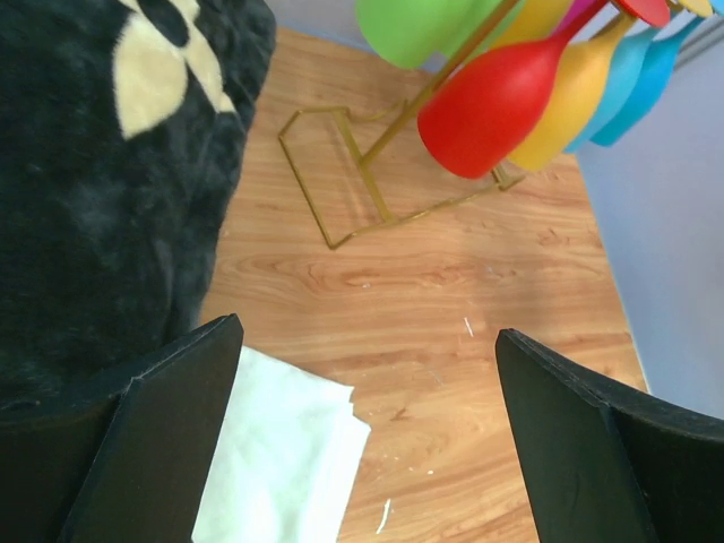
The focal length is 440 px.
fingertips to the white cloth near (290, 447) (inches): 11.5
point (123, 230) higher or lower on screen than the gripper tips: higher
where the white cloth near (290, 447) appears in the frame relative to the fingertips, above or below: below
